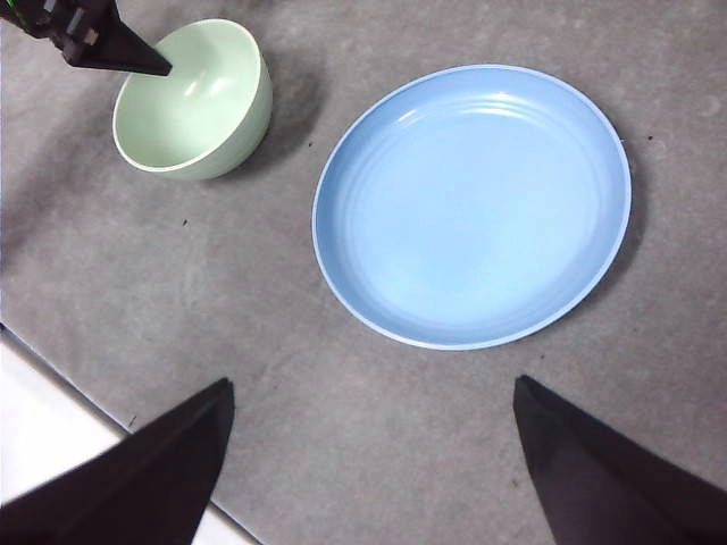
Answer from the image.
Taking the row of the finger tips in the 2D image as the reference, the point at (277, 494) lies below it.
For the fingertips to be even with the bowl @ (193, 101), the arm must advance 37 cm.
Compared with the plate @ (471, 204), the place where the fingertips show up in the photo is lower.
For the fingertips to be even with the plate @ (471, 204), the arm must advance 23 cm.
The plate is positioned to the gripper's right.
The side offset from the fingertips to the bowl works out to 16 cm left.
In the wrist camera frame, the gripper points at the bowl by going up.
